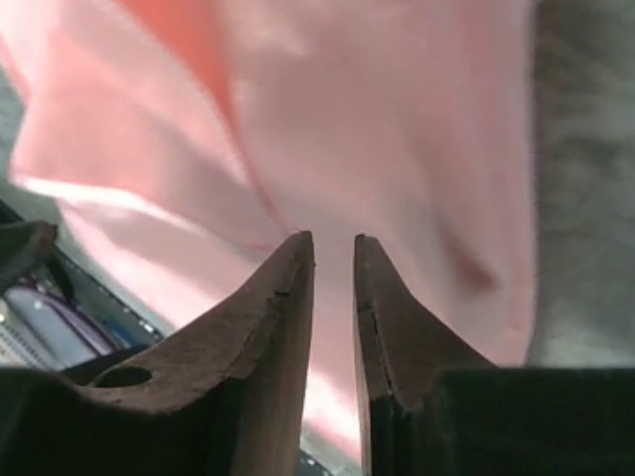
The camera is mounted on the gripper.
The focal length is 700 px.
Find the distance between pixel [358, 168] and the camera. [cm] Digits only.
15.8
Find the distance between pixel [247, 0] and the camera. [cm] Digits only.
14.0
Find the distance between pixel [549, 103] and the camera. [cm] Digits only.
11.1
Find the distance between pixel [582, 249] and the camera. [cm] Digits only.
12.9
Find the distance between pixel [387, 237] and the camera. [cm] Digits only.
16.9
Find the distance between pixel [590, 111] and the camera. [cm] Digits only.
10.6
